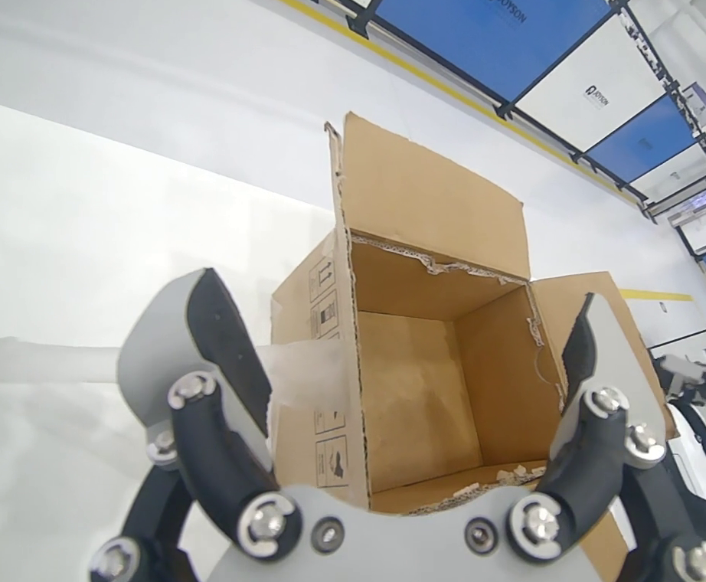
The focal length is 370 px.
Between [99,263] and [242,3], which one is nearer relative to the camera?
[99,263]

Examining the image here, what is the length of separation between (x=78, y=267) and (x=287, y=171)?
1129mm

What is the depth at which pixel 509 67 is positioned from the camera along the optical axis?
98.94 inches

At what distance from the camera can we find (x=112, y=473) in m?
0.314

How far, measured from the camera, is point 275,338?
417 millimetres

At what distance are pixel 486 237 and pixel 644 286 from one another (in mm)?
3829

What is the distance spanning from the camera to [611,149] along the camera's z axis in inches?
136.62

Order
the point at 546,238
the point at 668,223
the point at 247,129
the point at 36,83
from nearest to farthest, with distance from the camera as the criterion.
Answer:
the point at 36,83, the point at 247,129, the point at 546,238, the point at 668,223

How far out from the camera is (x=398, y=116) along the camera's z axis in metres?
2.009

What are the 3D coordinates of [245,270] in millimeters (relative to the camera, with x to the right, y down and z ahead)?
(-125, -24, 448)

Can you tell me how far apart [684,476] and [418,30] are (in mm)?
2929

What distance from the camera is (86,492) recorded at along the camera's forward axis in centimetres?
30.1

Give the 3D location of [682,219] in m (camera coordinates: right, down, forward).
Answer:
(5.146, -1.120, 4.933)

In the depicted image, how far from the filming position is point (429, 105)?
2.270 meters

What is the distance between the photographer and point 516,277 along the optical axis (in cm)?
46.1

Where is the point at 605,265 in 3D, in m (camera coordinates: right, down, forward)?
(2.130, -0.214, 2.821)

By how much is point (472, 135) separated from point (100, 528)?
2.679 meters

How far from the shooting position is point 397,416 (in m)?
0.465

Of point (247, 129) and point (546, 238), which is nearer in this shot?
point (247, 129)

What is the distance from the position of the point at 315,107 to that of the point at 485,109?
1.774 m

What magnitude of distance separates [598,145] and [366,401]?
4.217 meters

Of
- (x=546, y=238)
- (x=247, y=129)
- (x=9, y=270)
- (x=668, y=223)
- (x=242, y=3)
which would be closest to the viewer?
(x=9, y=270)

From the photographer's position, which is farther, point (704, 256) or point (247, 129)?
point (704, 256)
